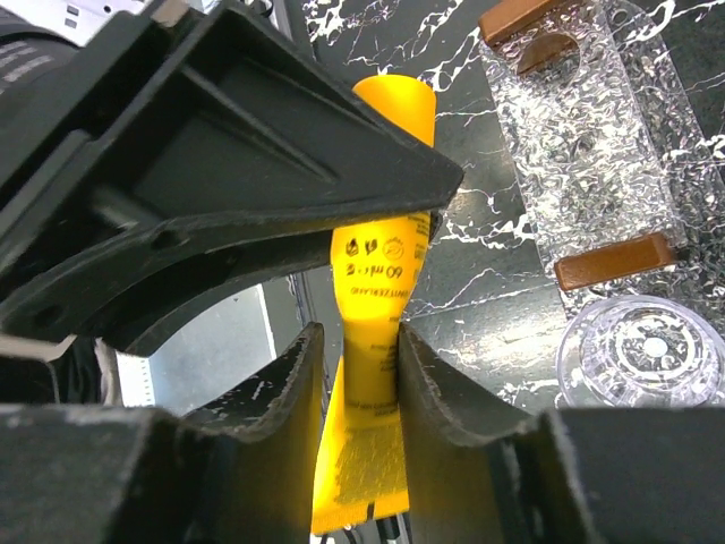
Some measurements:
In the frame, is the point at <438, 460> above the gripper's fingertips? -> nope
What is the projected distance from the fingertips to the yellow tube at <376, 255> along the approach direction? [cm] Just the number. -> 0.9
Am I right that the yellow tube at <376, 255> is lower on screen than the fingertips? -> nope
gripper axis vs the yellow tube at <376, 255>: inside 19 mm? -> nope
